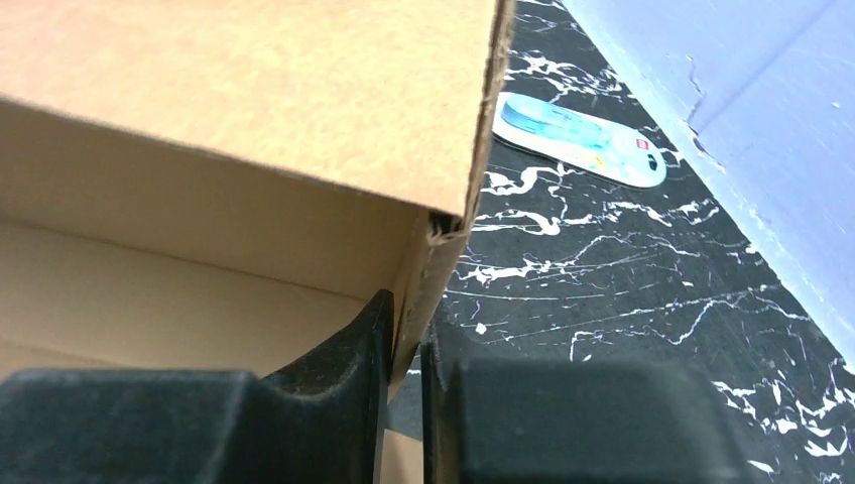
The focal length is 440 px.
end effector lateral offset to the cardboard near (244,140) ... 2.0 centimeters to the left
